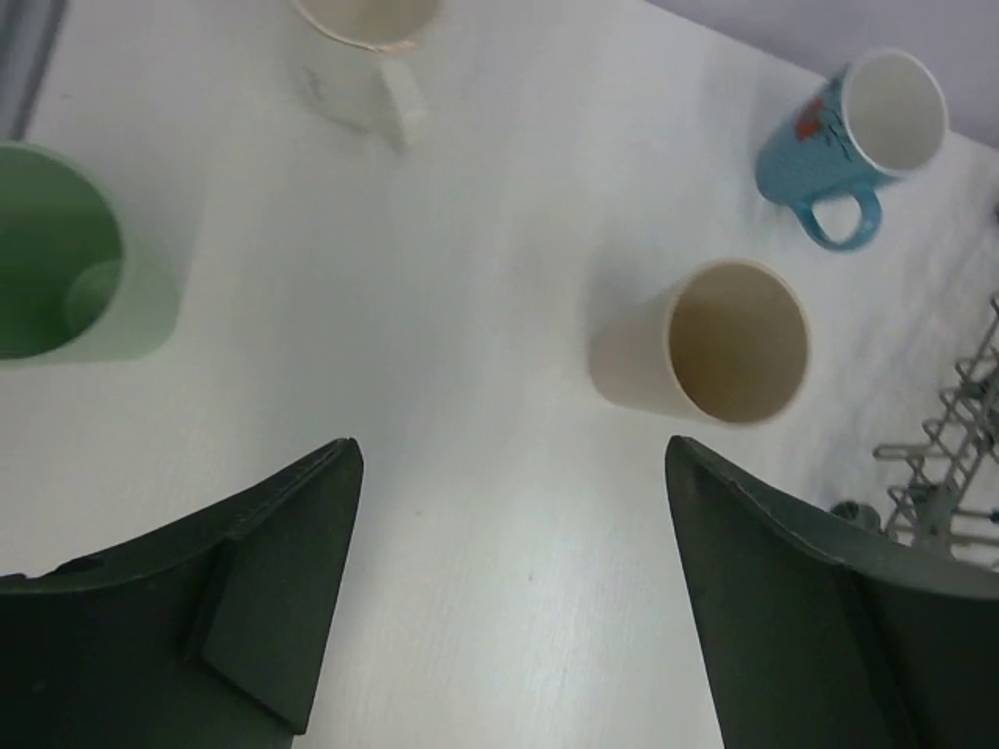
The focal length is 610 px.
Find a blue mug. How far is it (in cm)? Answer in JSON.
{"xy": [868, 122], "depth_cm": 41.9}
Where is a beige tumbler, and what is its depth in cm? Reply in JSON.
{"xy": [721, 344], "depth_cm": 37.6}
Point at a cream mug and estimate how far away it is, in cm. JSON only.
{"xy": [369, 47], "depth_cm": 28.8}
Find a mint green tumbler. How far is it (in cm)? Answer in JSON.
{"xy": [63, 258], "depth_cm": 32.0}
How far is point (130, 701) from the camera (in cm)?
6.5
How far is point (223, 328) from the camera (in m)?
0.37
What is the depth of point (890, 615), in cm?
5.9
